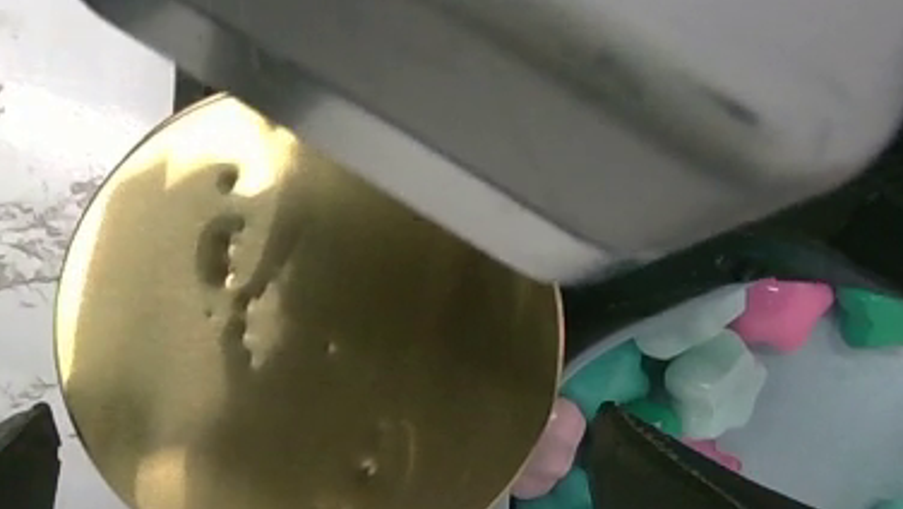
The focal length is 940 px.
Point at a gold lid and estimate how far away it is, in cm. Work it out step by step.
Location: (313, 382)
Edges: (72, 242), (500, 495)
Size in the image = sqrt((500 - 72)**2 + (495 - 242)**2) = 497 px
True size ~ 8.1 cm
Distance = focal length * true size / size in the image = 940 * 8.1 / 497 = 15.3 cm
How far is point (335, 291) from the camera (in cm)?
14.8
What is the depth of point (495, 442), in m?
0.153
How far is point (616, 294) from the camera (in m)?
0.166
